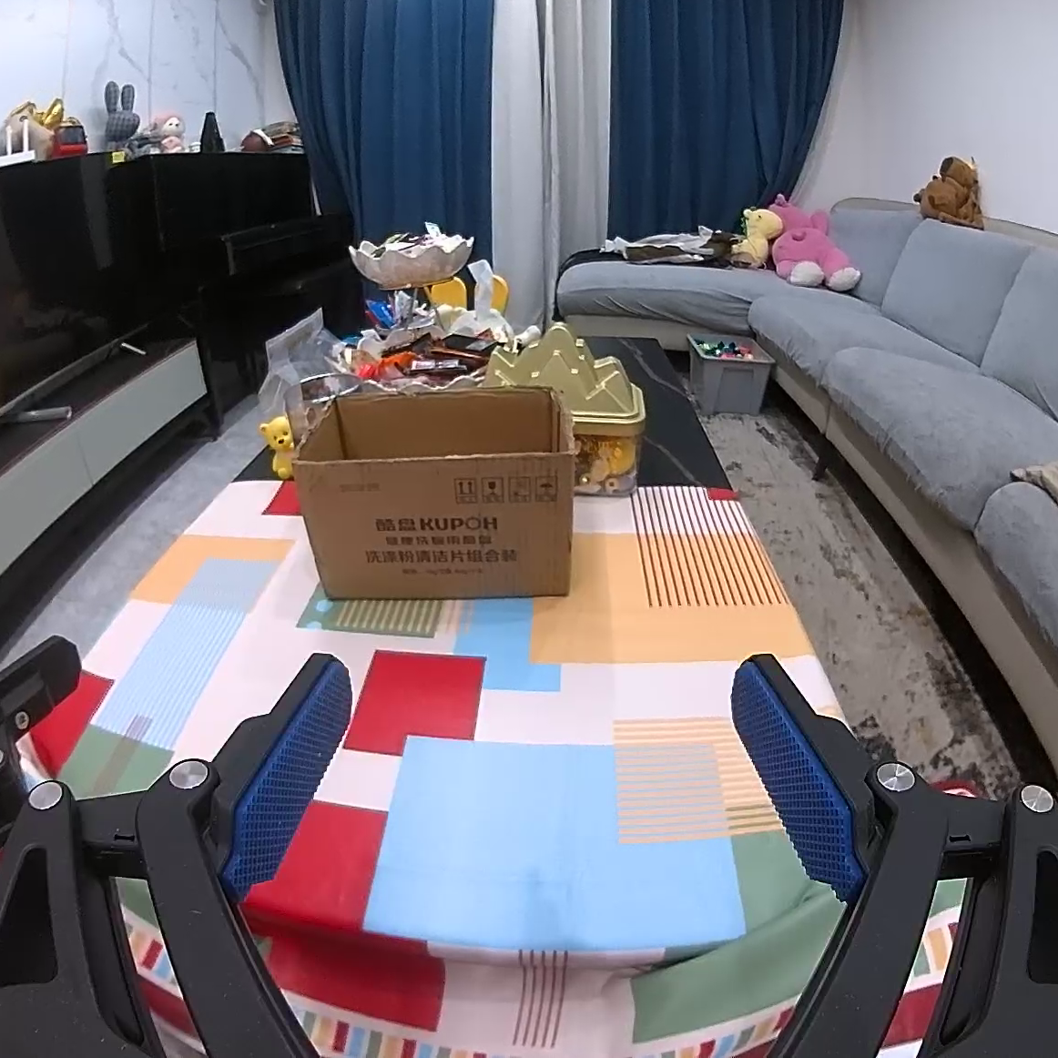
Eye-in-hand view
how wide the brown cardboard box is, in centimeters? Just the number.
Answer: 22.8
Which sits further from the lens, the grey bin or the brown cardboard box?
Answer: grey bin
